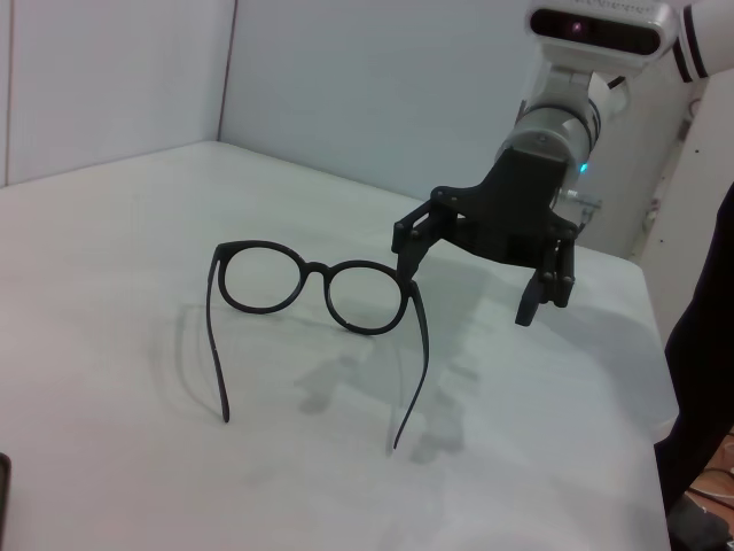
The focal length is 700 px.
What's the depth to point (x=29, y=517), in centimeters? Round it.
29 centimeters
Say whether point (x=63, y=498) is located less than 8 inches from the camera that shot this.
No
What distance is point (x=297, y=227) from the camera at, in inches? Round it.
28 inches
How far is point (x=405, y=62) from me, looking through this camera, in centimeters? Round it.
88 centimeters
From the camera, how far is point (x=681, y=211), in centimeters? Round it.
179 centimeters
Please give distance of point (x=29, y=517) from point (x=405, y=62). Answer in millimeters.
716 millimeters
